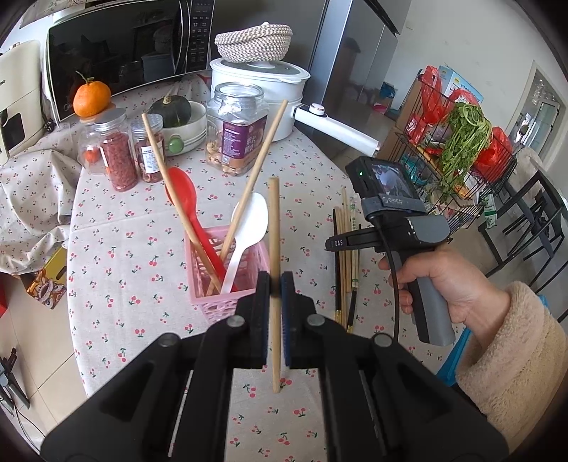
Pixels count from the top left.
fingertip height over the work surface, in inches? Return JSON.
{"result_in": 5.9}
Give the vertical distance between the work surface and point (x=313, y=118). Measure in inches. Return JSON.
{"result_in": 3.9}
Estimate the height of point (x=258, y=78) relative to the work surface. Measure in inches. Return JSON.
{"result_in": 6.7}
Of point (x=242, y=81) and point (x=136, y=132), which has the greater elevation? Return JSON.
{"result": "point (x=242, y=81)"}
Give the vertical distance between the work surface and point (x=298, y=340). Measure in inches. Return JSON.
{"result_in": 7.5}
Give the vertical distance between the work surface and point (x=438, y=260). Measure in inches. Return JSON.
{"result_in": 6.4}
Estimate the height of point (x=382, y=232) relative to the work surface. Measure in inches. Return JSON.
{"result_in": 5.7}
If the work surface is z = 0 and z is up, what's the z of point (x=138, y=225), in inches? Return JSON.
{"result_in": 0.0}
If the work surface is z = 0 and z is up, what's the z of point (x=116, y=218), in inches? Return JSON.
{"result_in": 0.0}
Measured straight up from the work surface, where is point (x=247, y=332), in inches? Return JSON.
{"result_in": 7.3}
